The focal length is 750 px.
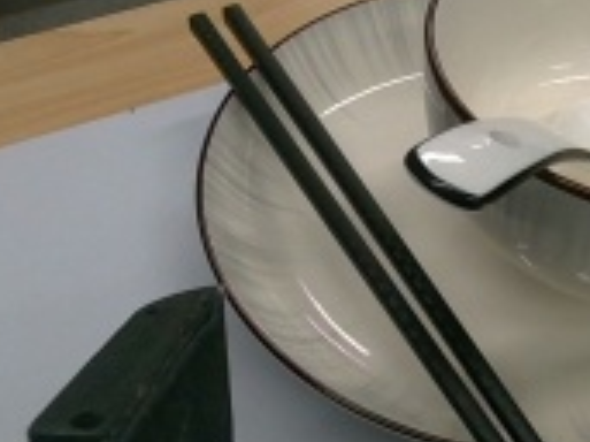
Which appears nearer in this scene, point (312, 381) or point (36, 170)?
point (312, 381)

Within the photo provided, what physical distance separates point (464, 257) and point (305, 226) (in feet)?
0.158

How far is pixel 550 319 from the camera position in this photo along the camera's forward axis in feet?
0.647

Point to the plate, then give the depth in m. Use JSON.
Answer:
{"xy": [312, 309], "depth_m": 0.205}

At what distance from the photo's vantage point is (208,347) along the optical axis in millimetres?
91

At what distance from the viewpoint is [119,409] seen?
0.234ft

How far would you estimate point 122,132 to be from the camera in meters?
0.275

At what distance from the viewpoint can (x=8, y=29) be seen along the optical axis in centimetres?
138.3

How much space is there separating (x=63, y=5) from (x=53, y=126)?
3.930ft

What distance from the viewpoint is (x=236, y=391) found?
0.659 feet

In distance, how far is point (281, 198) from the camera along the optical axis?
0.757ft

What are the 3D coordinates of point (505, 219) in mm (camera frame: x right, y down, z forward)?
(47, 0, 162)

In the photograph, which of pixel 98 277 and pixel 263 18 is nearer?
pixel 98 277

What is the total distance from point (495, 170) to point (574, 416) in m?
0.080

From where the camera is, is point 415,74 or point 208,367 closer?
point 208,367

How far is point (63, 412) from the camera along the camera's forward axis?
0.072 metres

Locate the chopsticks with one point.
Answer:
[467, 360]

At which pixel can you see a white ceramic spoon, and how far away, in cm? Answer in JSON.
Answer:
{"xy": [519, 153], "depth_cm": 13.2}

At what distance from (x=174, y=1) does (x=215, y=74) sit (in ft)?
0.200

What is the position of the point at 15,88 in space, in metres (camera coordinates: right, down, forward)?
(-0.113, -0.053, 0.331)
